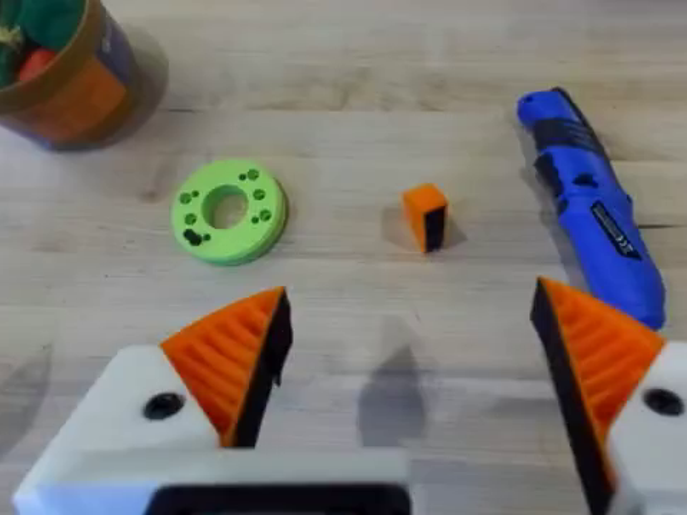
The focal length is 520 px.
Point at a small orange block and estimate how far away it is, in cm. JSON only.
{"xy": [424, 199], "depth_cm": 34.8}
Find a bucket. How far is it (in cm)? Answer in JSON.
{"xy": [69, 108], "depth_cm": 40.8}
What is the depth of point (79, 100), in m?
0.410
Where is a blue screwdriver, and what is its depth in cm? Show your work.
Location: (621, 273)
Opposite edges: (561, 225), (627, 196)
Apparent size = √((627 − 561)² + (225 − 196)²) = 72 px
Physical size ≈ 5.3 cm
Distance from the camera = focal length × physical size / apparent size = 520 × 5.3 / 72 = 38.3 cm
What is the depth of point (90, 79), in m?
0.406
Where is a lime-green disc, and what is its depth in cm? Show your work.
Location: (231, 245)
Opposite edges: (172, 212), (286, 212)
Apparent size = 286 − 172 = 114 px
Physical size ≈ 9.2 cm
Distance from the camera = focal length × physical size / apparent size = 520 × 9.2 / 114 = 42.0 cm
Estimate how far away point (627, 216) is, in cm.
38.2
